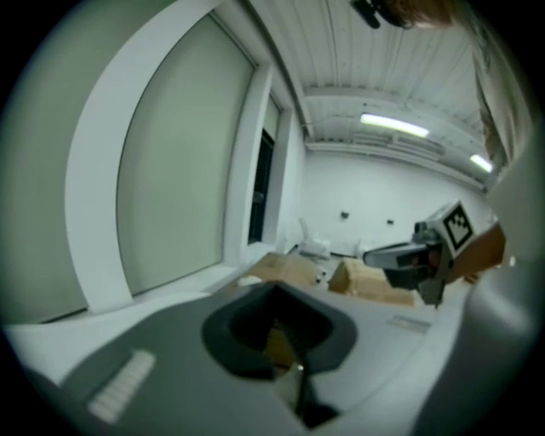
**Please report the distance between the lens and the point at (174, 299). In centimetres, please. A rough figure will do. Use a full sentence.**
In camera coordinates, the point at (174, 299) has a depth of 49 cm.

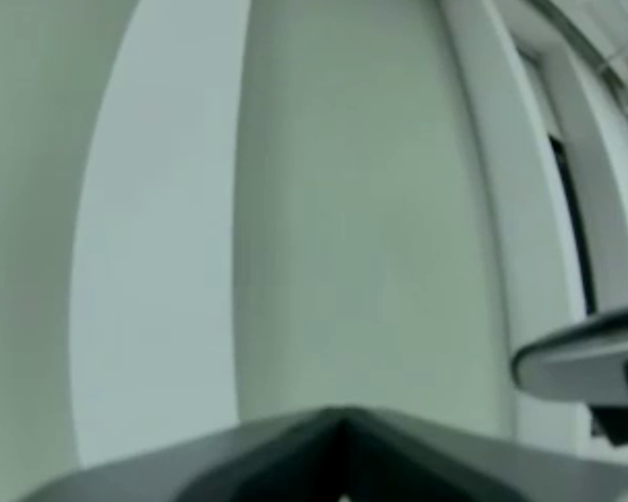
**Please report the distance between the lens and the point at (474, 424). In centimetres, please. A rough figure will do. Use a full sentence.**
In camera coordinates, the point at (474, 424) has a depth of 69 cm.

